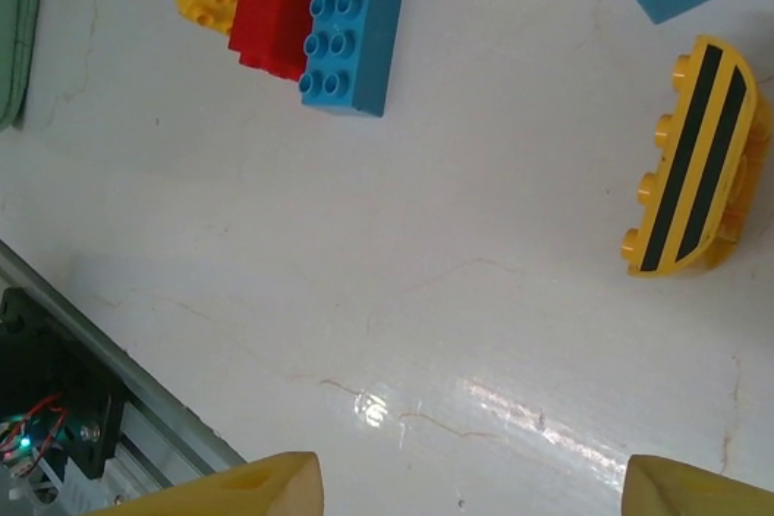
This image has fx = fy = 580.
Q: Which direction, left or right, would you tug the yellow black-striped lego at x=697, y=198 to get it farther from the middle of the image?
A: Right.
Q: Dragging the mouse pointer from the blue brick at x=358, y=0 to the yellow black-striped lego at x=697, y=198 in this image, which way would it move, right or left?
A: Right.
